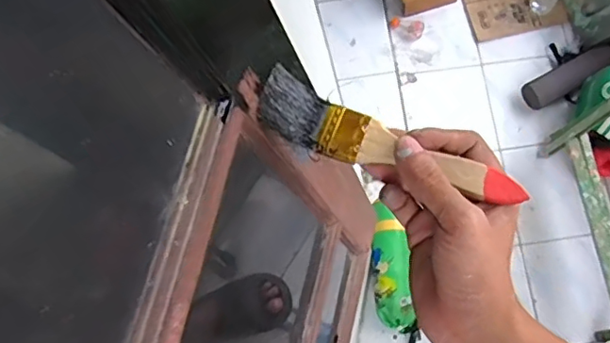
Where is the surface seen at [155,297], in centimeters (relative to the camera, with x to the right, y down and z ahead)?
(-6.7, 5.7, 28.5)

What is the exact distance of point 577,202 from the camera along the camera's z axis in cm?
160.4

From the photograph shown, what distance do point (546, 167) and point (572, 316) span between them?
0.439m

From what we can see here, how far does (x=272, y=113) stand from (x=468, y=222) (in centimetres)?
12.9

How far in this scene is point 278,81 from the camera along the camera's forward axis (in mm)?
353

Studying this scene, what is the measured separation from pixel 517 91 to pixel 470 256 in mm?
1669

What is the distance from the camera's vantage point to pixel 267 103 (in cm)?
34.6

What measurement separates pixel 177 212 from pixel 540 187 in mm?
1585

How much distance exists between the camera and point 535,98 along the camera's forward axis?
5.762 feet

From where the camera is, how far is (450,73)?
1.865 metres

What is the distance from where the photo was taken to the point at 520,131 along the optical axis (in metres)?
1.792

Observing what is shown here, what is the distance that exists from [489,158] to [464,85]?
1.604m

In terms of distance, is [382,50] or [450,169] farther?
[382,50]

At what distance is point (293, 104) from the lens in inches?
13.99

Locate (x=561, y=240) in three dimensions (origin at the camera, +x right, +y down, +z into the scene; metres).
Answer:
(0.721, 0.195, 1.573)

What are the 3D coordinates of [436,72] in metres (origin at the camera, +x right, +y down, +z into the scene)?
(0.434, -0.327, 1.871)

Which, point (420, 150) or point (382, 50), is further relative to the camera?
point (382, 50)

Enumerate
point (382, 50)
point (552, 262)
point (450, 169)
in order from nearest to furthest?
point (450, 169), point (552, 262), point (382, 50)

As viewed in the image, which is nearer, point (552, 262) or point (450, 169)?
point (450, 169)

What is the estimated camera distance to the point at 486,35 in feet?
6.189

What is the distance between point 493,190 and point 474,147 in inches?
1.21

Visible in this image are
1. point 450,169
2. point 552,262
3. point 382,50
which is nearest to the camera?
point 450,169

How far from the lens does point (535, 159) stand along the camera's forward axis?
1727mm
